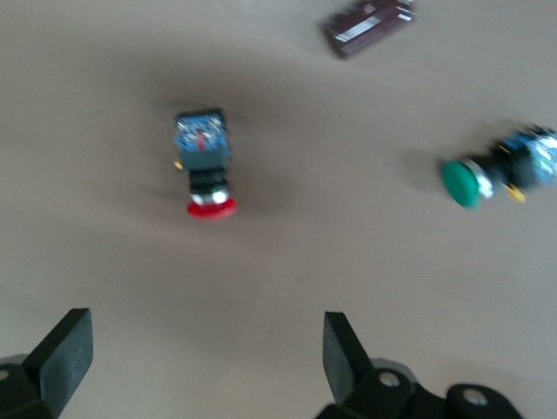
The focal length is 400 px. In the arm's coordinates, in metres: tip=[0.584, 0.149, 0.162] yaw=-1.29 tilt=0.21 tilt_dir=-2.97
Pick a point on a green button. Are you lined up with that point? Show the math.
Green button: at (490, 174)
Going straight down, the gripper lands at: (225, 196)
Gap right in the picture ≈ 0.192 m
Gap up in the picture ≈ 0.017 m
Picture right, in the arm's axes = (cos(yaw), sin(yaw)) = (cos(-1.29), sin(-1.29)) = (0.277, -0.961)
Picture up, in the arm's axes = (-sin(yaw), cos(yaw)) = (0.961, 0.277)
Move = gap right · picture right + gap up · picture up = 0.192 · (0.277, -0.961) + 0.017 · (0.961, 0.277) = (0.070, -0.180) m
New position = tip + move = (0.584, 0.149) + (0.070, -0.180) = (0.654, -0.031) m
Length of the move = √(0.070² + (-0.180)²) = 0.193 m
Lined up (within 0.02 m)? 0.193 ≥ 0.02, so no
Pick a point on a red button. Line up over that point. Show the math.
Red button: at (203, 165)
Going straight down, the gripper lands at: (225, 196)
Gap right in the picture ≈ -0.015 m
Gap up in the picture ≈ 0.025 m
Picture right, in the arm's axes = (cos(yaw), sin(yaw)) = (cos(-1.29), sin(-1.29)) = (0.277, -0.961)
Picture up, in the arm's axes = (-sin(yaw), cos(yaw)) = (0.961, 0.277)
Move = gap right · picture right + gap up · picture up = -0.015 · (0.277, -0.961) + 0.025 · (0.961, 0.277) = (0.020, 0.021) m
New position = tip + move = (0.584, 0.149) + (0.020, 0.021) = (0.604, 0.170) m
Length of the move = √(0.020² + 0.021²) = 0.029 m
Lined up already (within 0.02 m)? 0.029 ≥ 0.02, so no
